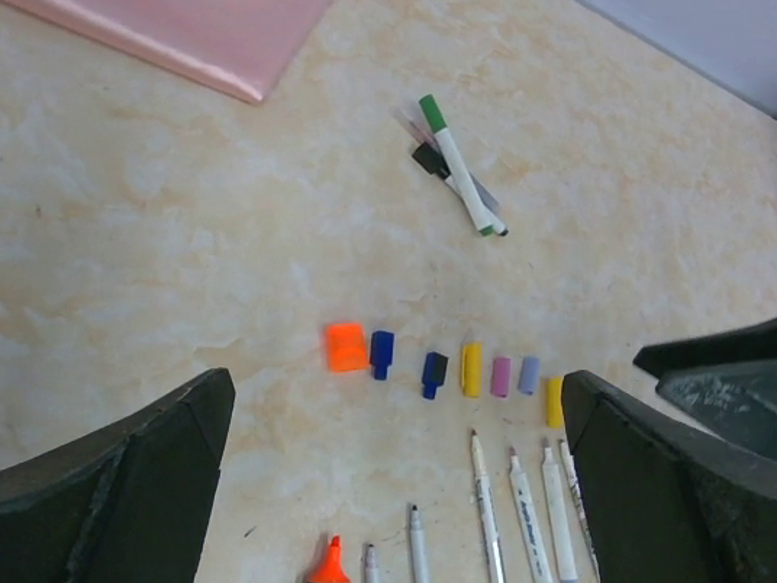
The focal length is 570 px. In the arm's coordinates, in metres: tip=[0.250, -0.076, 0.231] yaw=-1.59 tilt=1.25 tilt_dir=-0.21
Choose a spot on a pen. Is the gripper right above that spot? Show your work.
Pen: pixel (541, 573)
Going straight down, the gripper lands at: (218, 451)
Error right in the picture ~ 0.243 m
Error up in the picture ~ -0.078 m
Picture right, in the arm's axes = (cos(yaw), sin(yaw)) = (cos(-1.59), sin(-1.59)) = (-0.019, -1.000)
Picture up, in the arm's axes = (-sin(yaw), cos(yaw)) = (1.000, -0.019)
Move = error right * picture right + error up * picture up = 0.243 * (-0.019, -1.000) + (-0.078) * (1.000, -0.019) = (-0.083, -0.242) m
Target = tip + move = (0.250, -0.076) + (-0.083, -0.242) = (0.167, -0.318) m
Length of the move = sqrt((-0.083)**2 + (-0.242)**2) = 0.256 m
Lined up (within 0.02 m)? 0.256 >= 0.02, so no
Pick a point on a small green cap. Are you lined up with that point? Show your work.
Small green cap: pixel (428, 105)
Going straight down, the gripper lands at: (218, 451)
Error right in the picture ~ 0.132 m
Error up in the picture ~ 0.276 m
Picture right, in the arm's axes = (cos(yaw), sin(yaw)) = (cos(-1.59), sin(-1.59)) = (-0.019, -1.000)
Picture up, in the arm's axes = (-sin(yaw), cos(yaw)) = (1.000, -0.019)
Move = error right * picture right + error up * picture up = 0.132 * (-0.019, -1.000) + 0.276 * (1.000, -0.019) = (0.273, -0.137) m
Target = tip + move = (0.250, -0.076) + (0.273, -0.137) = (0.523, -0.213) m
Length of the move = sqrt(0.273**2 + (-0.137)**2) = 0.305 m
Lined up (within 0.02 m)? 0.305 >= 0.02, so no
